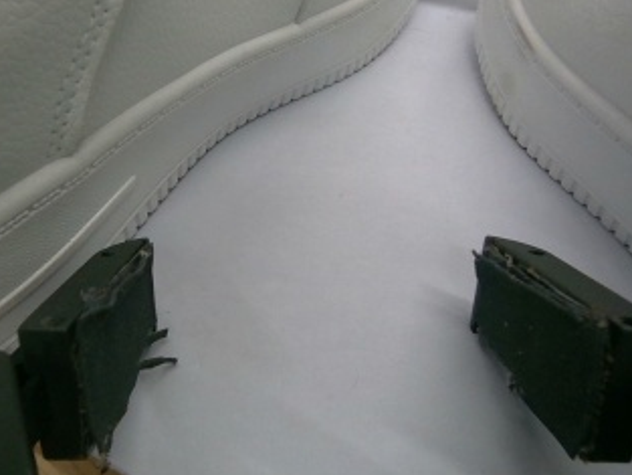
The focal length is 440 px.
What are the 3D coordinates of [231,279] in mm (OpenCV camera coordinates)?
(-22, 11, 112)

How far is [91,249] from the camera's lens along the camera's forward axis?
10.1cm

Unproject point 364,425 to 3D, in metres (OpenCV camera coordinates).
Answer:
(0.010, 0.039, 0.093)

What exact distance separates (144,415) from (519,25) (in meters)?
0.156

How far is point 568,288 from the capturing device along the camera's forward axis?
71 mm

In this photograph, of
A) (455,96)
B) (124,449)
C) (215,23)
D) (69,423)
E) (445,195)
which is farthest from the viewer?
(455,96)

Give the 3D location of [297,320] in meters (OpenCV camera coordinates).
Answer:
(-0.005, 0.020, 0.107)

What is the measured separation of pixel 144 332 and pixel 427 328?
0.065m

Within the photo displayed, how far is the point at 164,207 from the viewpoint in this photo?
126mm

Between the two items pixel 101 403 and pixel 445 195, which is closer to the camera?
pixel 101 403

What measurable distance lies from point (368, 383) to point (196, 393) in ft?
0.124

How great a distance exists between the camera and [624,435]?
6.5 centimetres

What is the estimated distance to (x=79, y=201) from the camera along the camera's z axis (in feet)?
0.301

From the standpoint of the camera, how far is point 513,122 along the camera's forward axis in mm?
152

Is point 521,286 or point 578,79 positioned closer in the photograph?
point 521,286

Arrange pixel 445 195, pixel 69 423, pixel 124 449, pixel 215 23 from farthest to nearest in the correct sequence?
pixel 445 195 → pixel 215 23 → pixel 124 449 → pixel 69 423

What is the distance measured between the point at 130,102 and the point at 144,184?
0.025 m

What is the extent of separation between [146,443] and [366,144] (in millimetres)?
108

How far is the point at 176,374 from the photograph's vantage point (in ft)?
0.315

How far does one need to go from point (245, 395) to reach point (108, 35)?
3.07 inches

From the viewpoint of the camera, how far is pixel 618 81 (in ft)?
0.372

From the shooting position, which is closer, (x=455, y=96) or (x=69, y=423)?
(x=69, y=423)

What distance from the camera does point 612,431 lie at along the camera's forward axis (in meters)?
0.065
